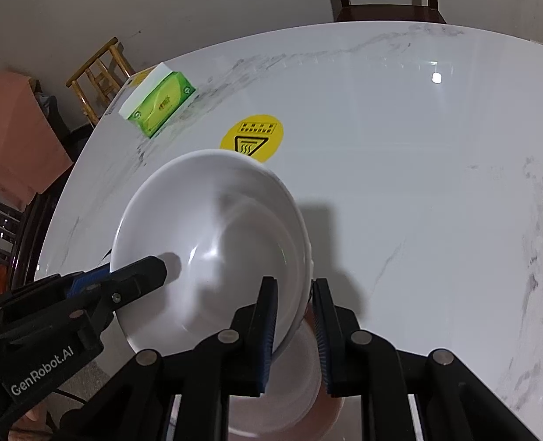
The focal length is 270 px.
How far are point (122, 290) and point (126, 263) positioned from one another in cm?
2.9

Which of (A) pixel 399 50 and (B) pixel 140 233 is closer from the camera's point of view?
(B) pixel 140 233

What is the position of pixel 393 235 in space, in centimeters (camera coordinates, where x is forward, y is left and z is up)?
(24.3, -11.8, -1.5)

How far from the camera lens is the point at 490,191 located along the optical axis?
215 mm

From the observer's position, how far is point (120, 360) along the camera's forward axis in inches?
11.67

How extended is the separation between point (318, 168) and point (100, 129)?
0.67m

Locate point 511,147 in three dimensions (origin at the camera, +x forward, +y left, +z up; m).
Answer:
(0.217, -0.286, 0.087)

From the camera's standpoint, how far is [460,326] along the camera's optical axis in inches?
7.28

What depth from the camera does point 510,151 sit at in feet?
0.71

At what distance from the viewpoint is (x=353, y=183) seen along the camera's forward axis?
281mm

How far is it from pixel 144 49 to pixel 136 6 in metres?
0.28

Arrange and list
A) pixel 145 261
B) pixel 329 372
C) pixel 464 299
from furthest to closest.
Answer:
pixel 464 299
pixel 145 261
pixel 329 372

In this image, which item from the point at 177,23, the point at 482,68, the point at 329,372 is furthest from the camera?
the point at 177,23

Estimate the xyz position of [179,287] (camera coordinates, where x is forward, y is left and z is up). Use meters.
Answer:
(0.163, 0.060, -0.043)

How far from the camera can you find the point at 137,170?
1.470 ft

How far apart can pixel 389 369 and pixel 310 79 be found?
0.41m

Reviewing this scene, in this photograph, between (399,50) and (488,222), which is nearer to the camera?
(488,222)

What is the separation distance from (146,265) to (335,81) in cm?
35.7

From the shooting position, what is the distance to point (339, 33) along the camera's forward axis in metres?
0.41

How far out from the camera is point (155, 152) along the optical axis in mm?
446

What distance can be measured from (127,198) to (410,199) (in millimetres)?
436

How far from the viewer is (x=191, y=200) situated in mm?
157

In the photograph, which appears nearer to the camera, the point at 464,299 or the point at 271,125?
the point at 464,299
